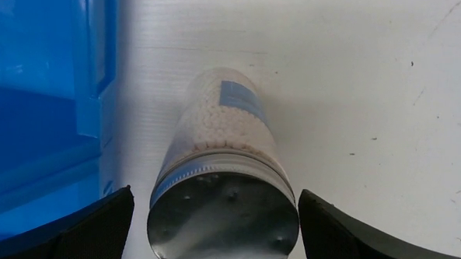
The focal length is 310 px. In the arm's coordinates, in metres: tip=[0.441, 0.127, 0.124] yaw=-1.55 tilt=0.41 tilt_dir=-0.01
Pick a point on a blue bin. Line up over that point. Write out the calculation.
Blue bin: pixel (49, 22)
Where the gripper would land: (215, 194)
Offset right in the image ≈ -0.117 m
Offset up in the image ≈ 0.071 m
Image right, in the arm's axes = (cos(yaw), sin(yaw)) = (cos(-1.55), sin(-1.55)) = (0.021, -1.000)
Image up, in the arm's axes = (-sin(yaw), cos(yaw)) = (1.000, 0.021)
Move = offset right · image right + offset up · image up = -0.117 · (0.021, -1.000) + 0.071 · (1.000, 0.021) = (0.069, 0.118) m
Goal = tip + move = (0.441, 0.127) + (0.069, 0.118) = (0.510, 0.245) m
Length of the move = √(0.069² + 0.118²) = 0.137 m
Lined up before the move (within 0.02 m)? 0.137 ≥ 0.02, so no
